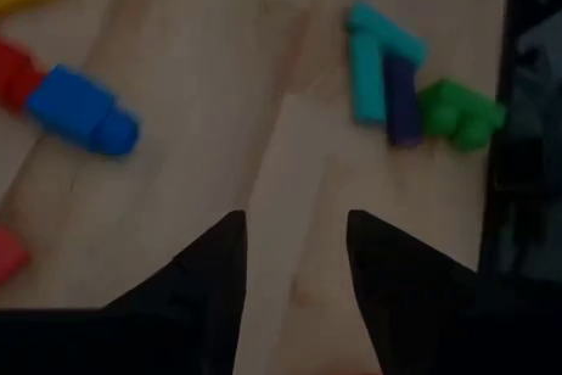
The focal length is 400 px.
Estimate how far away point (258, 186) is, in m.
0.279
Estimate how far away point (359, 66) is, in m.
0.317
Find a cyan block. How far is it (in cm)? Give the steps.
Position in the image: (367, 20)
Endpoints: (350, 13), (426, 54)
Apparent span = √((426 - 350)² + (54 - 13)²) = 86 px
Real span ≈ 7.7 cm
Distance = focal length × real span / apparent span = 400 × 7.7 / 86 = 35.8 cm
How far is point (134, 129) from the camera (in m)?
0.239
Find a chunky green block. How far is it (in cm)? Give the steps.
Position in the image: (462, 115)
Endpoints: (418, 97), (491, 133)
Apparent span = √((491 - 418)² + (133 - 97)²) = 81 px
Real span ≈ 6.5 cm
Distance = focal length × real span / apparent span = 400 × 6.5 / 81 = 32.1 cm
